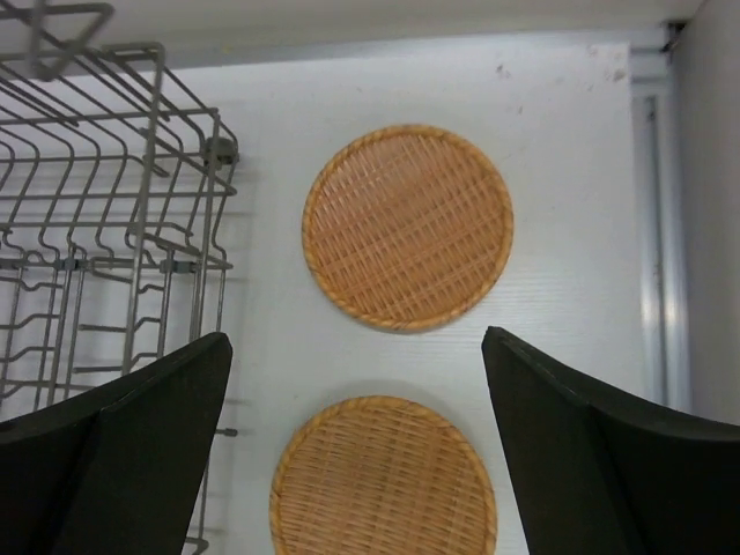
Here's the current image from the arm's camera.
Is 270 mm more than the distance from the fingertips to the rack at (117, 162)?
a: Yes b: No
-> b
